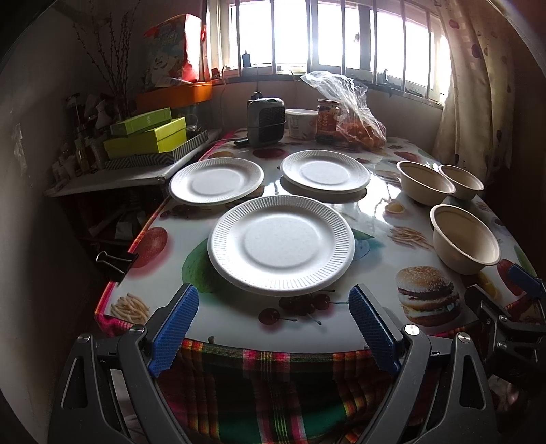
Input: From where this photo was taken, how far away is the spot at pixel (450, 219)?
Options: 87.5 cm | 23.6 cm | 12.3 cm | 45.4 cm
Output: 23.6 cm
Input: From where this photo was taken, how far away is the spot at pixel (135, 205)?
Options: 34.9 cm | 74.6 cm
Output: 74.6 cm
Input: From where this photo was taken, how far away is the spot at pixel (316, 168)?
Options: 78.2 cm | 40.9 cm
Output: 40.9 cm
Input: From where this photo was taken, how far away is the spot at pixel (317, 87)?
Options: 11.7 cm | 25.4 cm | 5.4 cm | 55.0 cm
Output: 55.0 cm
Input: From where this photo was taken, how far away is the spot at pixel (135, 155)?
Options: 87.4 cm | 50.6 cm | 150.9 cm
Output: 50.6 cm
